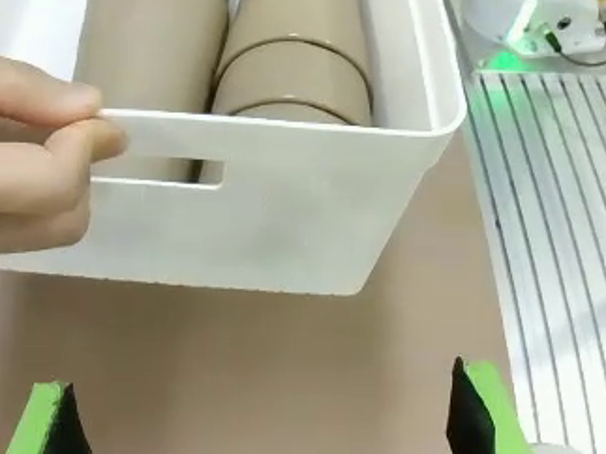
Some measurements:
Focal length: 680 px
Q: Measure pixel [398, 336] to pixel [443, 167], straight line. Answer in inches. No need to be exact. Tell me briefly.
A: My estimate is 7 inches.
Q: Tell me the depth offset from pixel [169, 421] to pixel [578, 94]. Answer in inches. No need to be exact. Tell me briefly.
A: It's 16 inches deeper.
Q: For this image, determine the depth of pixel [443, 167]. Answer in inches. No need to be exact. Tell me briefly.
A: Approximately 24 inches.
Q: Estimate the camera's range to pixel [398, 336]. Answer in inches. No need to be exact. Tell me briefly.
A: I'd say 20 inches.
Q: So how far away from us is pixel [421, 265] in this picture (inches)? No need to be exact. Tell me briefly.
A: Roughly 22 inches from the viewpoint.
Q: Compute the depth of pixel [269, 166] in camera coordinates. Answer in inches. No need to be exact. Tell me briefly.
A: I'd say 10 inches.
